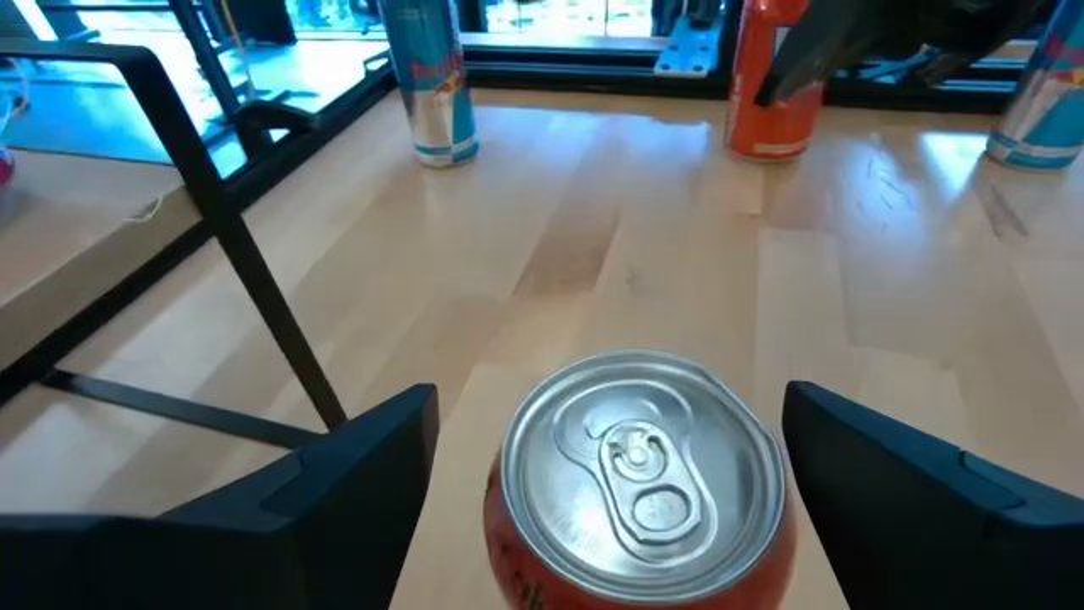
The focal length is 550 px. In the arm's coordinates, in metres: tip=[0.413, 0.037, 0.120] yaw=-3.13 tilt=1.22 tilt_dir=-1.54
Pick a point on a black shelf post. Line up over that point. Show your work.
Black shelf post: pixel (253, 273)
Where the gripper would land: (597, 435)
Error right in the image ≈ -0.108 m
Error up in the image ≈ 0.072 m
Image right, in the arm's axes = (cos(yaw), sin(yaw)) = (cos(-3.13), sin(-3.13)) = (-1.000, -0.012)
Image up, in the arm's axes = (-sin(yaw), cos(yaw)) = (0.012, -1.000)
Move = error right · image right + error up · image up = -0.108 · (-1.000, -0.012) + 0.072 · (0.012, -1.000) = (0.109, -0.071) m
Target = tip + move = (0.413, 0.037) + (0.109, -0.071) = (0.522, -0.034) m
Distance to move = √(0.109² + (-0.071)²) = 0.130 m
Lined up before the move (within 0.02 m)? 0.130 ≥ 0.02, so no
